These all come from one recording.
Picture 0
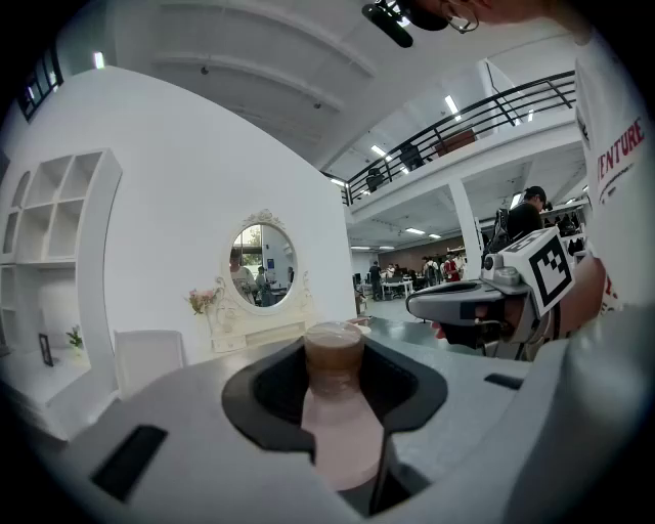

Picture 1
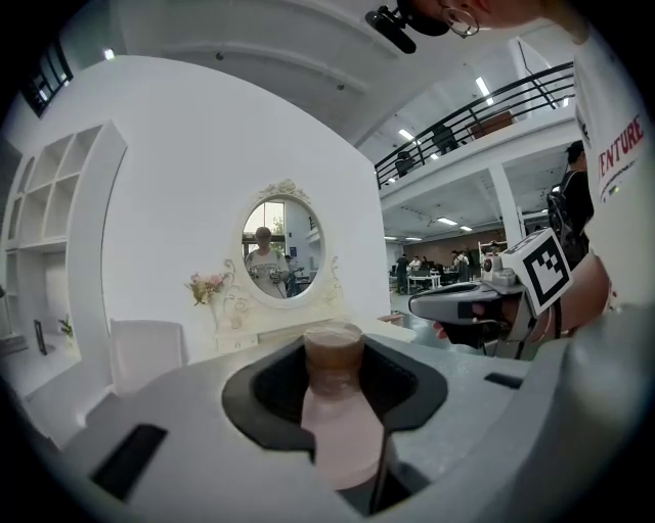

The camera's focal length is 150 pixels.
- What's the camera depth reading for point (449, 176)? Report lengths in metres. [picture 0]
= 2.10
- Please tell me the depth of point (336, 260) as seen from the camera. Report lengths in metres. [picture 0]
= 1.42
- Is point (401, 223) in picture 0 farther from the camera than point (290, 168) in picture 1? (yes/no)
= yes
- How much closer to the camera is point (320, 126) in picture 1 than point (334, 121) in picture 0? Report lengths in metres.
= 2.54
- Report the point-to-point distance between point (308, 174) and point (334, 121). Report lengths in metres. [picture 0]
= 3.90
